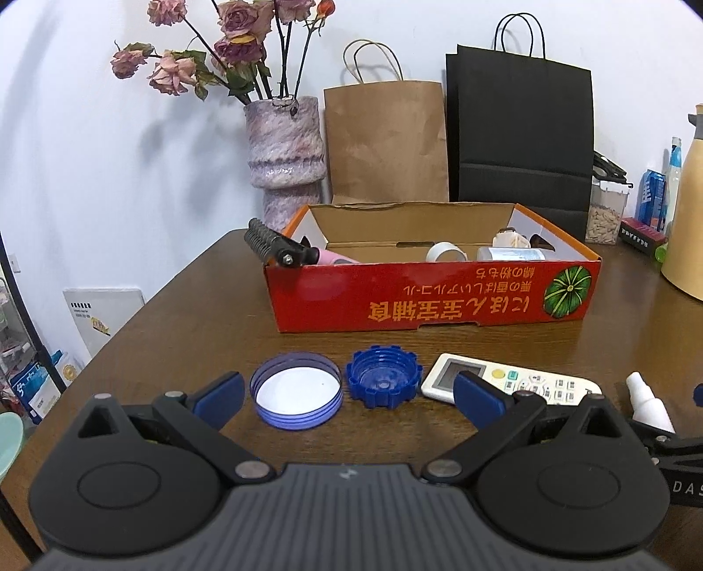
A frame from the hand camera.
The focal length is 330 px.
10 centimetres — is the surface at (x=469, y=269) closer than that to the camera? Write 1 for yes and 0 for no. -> 0
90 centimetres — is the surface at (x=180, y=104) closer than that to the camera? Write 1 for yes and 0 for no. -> 1
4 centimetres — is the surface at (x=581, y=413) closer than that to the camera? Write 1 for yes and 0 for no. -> 0
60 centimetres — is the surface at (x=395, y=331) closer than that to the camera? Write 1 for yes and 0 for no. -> 1
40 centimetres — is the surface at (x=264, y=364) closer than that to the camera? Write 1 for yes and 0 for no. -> 1
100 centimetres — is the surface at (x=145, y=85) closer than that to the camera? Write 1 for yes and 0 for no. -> 1
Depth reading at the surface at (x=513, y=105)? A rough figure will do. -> 40 centimetres
